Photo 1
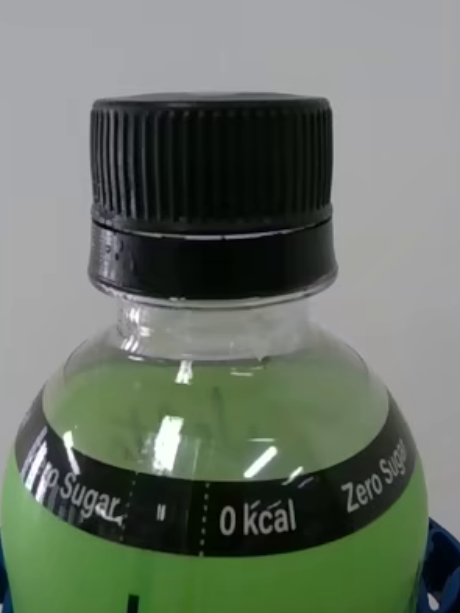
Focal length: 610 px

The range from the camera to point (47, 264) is 31 centimetres.
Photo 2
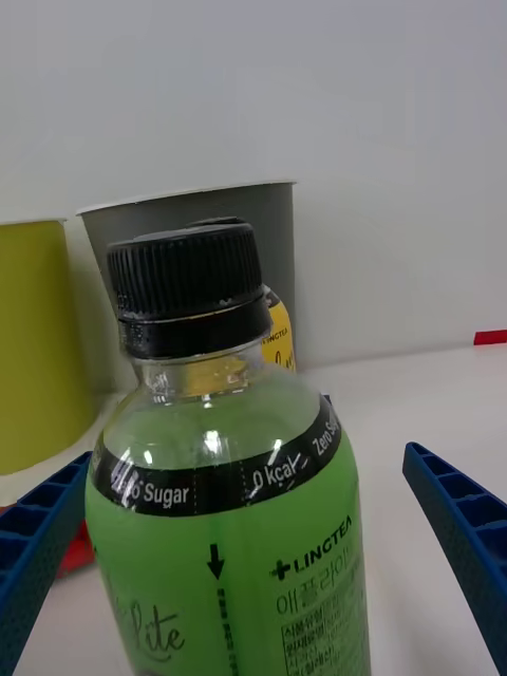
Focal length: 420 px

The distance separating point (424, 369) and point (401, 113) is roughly 29 centimetres.
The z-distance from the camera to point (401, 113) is 44 centimetres.
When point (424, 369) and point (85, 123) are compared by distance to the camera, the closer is point (85, 123).
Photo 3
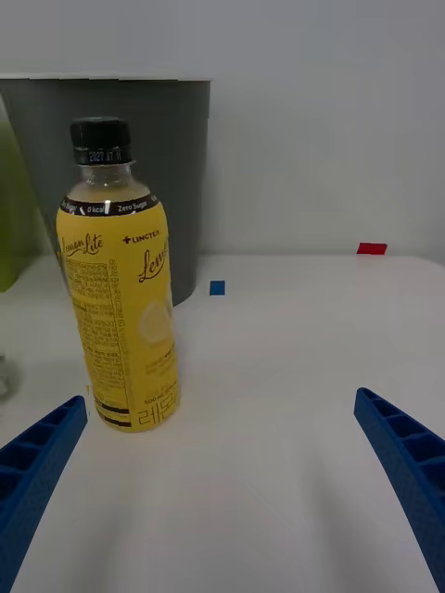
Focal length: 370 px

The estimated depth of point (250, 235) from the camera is 54 centimetres.
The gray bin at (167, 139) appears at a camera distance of 31 centimetres.
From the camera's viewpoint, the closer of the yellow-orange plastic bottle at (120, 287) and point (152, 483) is the yellow-orange plastic bottle at (120, 287).
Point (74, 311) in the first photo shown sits 31 centimetres from the camera.
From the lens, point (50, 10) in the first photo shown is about 28 centimetres away.
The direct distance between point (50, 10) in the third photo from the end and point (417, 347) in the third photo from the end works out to 23 centimetres.
